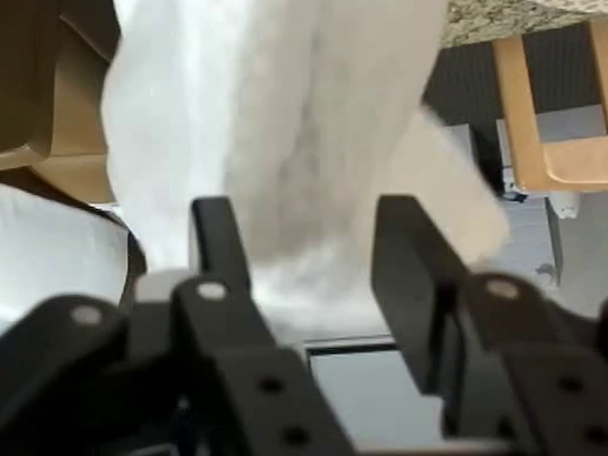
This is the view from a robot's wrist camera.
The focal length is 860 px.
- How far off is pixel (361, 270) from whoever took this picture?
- About 0.19 m.
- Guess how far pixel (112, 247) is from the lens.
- About 2.94 m.
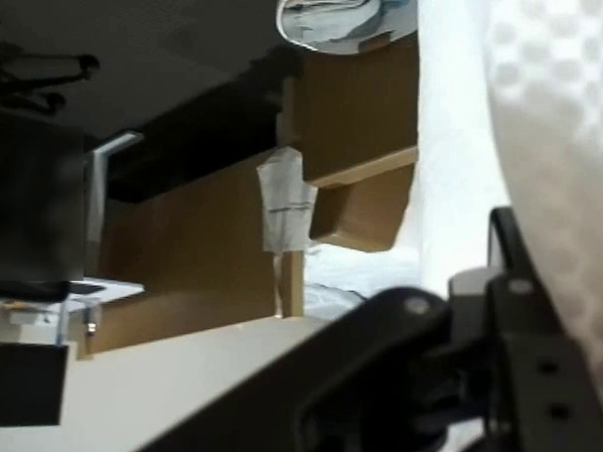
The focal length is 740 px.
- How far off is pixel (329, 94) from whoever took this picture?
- About 2.31 m.
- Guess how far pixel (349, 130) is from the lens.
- About 2.20 m.
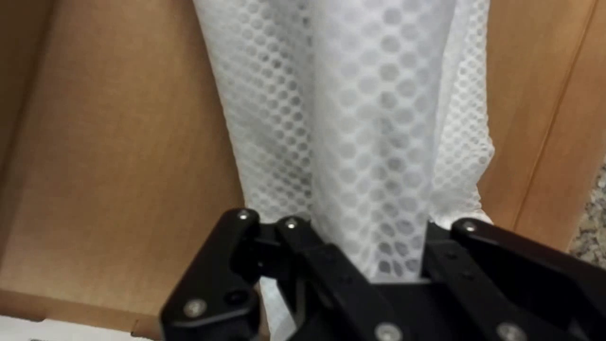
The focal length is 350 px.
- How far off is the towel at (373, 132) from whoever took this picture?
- About 0.10 m.
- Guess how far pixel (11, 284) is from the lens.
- About 0.18 m.
